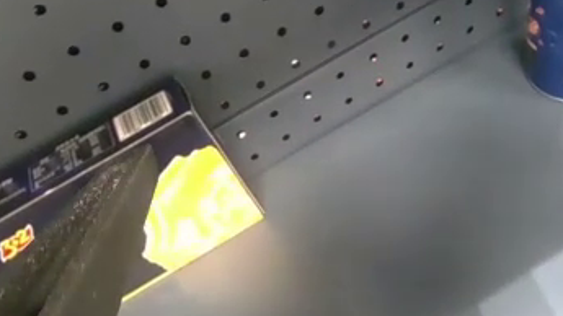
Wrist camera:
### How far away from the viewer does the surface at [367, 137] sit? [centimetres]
36.6

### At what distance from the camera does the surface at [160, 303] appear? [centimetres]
33.4

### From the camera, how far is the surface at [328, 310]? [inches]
11.7

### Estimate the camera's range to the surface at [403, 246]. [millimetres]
306

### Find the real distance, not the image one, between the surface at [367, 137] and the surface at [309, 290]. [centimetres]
11.6

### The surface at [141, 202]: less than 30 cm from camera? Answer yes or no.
yes

